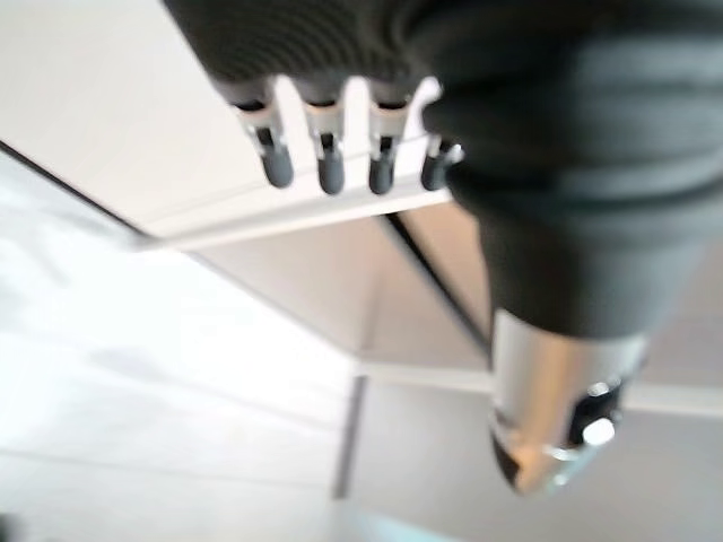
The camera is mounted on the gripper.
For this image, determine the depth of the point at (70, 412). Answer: About 25.7 inches
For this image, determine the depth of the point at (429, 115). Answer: About 2.8 inches
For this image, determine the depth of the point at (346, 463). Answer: About 49.6 inches
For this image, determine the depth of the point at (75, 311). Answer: About 26.8 inches
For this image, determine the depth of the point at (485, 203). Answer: About 2.7 inches
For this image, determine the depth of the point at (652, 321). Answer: About 3.3 inches
